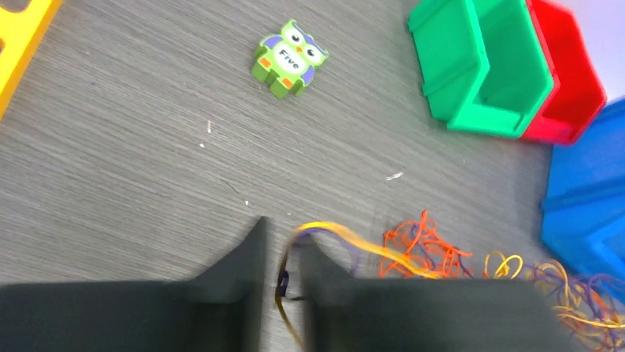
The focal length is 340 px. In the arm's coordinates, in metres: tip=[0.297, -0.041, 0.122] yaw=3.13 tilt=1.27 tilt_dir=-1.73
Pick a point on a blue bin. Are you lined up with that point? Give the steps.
Blue bin: pixel (584, 202)
Spot straight below the gripper: (216, 267)
Offset right in the image ≈ 0.406 m
Offset up in the image ≈ 0.089 m
Image right, in the arm's axes = (cos(yaw), sin(yaw)) = (cos(3.13), sin(3.13)) = (-1.000, 0.012)
Image up, in the arm's axes = (-sin(yaw), cos(yaw)) = (-0.012, -1.000)
Move = offset right * image right + offset up * image up = 0.406 * (-1.000, 0.012) + 0.089 * (-0.012, -1.000) = (-0.407, -0.084) m
New position = tip + move = (0.297, -0.041) + (-0.407, -0.084) = (-0.110, -0.125) m
Distance to move = sqrt((-0.407)^2 + (-0.084)^2) = 0.416 m
Lined up (within 0.02 m)? 0.416 >= 0.02, so no
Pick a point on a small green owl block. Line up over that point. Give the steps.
Small green owl block: pixel (290, 55)
Spot straight below the gripper: (216, 267)
Offset right in the image ≈ 0.046 m
Offset up in the image ≈ 0.185 m
Image right, in the arm's axes = (cos(yaw), sin(yaw)) = (cos(3.13), sin(3.13)) = (-1.000, 0.012)
Image up, in the arm's axes = (-sin(yaw), cos(yaw)) = (-0.012, -1.000)
Move = offset right * image right + offset up * image up = 0.046 * (-1.000, 0.012) + 0.185 * (-0.012, -1.000) = (-0.048, -0.184) m
New position = tip + move = (0.297, -0.041) + (-0.048, -0.184) = (0.249, -0.225) m
Distance to move = sqrt((-0.048)^2 + (-0.184)^2) = 0.190 m
Lined up before moving (within 0.02 m)? 0.190 >= 0.02, so no
